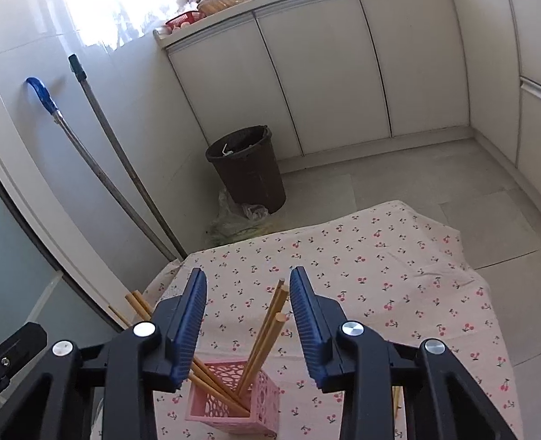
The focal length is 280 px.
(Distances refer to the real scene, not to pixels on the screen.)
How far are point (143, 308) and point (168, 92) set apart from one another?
3.103 feet

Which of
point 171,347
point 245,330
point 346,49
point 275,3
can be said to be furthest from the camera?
point 346,49

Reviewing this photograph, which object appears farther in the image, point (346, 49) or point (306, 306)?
point (346, 49)

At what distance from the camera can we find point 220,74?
1.008 meters

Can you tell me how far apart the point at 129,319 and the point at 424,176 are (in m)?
1.071

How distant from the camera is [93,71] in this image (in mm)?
595

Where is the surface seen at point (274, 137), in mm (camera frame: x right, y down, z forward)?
(18, -351, 1166)

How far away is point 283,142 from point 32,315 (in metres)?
1.088

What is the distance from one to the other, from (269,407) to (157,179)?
30.46 inches

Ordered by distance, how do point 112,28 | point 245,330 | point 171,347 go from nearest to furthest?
point 171,347 < point 245,330 < point 112,28

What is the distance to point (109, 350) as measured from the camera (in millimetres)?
65

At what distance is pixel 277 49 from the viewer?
36.15 inches

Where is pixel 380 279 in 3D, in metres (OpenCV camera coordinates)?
(0.171, 0.092, 0.401)

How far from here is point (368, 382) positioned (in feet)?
0.183

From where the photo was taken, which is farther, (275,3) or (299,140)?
(299,140)

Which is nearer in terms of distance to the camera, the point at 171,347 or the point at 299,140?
the point at 171,347

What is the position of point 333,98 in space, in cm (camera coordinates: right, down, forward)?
(25.8, -47.4, 101.9)

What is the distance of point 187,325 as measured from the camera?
86mm

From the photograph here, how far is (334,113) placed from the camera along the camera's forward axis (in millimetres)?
1061

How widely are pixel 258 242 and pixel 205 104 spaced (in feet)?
2.601

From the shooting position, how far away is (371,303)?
375mm

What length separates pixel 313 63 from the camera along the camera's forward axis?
93.8 centimetres

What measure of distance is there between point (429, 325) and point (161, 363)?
370 millimetres
